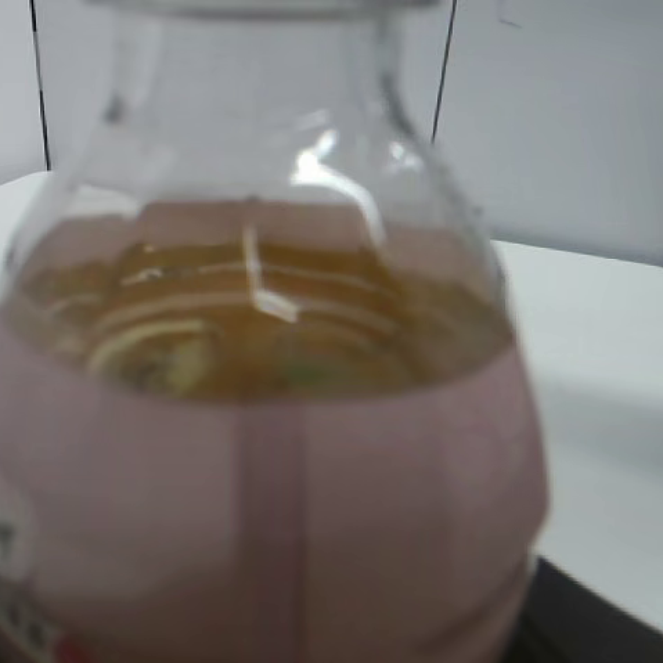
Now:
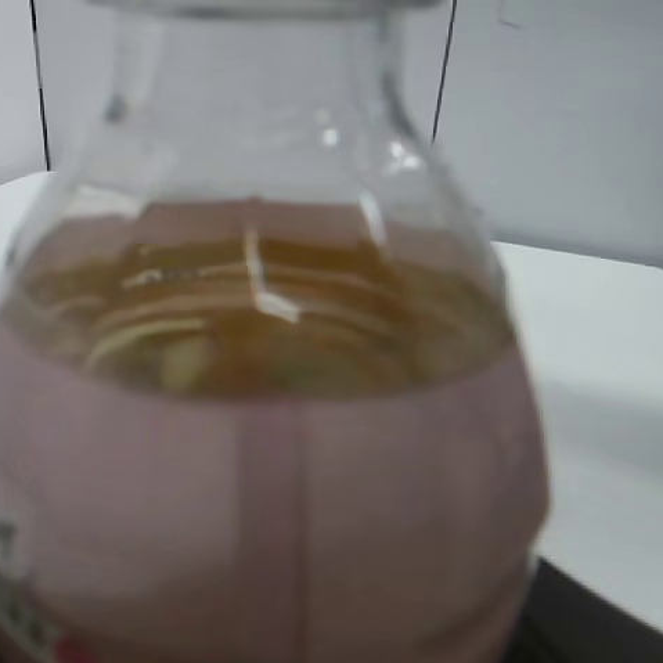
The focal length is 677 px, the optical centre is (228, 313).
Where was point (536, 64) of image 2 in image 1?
[535, 62]
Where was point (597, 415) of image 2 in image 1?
[597, 414]
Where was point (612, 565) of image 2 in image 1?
[612, 564]
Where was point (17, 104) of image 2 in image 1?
[16, 105]
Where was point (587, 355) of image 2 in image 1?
[587, 353]
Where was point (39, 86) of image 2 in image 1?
[38, 86]
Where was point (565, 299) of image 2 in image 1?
[565, 298]
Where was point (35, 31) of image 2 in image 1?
[35, 32]
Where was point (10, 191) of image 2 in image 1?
[9, 192]
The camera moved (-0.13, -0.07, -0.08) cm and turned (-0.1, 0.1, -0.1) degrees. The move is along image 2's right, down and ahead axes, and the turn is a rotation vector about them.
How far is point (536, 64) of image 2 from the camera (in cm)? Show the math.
Match in image 1: (535, 62)
Lens distortion: small
Corrected for the turn = (535, 62) rotated by (0.1, -0.1, 0.1) degrees = (534, 61)
Parallax in y = 61 - 64 = -3 px, too small to triangulate
Depth ~ 40.8 cm
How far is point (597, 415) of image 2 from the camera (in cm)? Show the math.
Match in image 1: (597, 414)
Lens distortion: small
Corrected for the turn = (597, 414) rotated by (0.1, -0.1, 0.1) degrees = (595, 413)
Parallax in x = 595 - 597 = -2 px, too small to triangulate
Depth ~ 28.5 cm
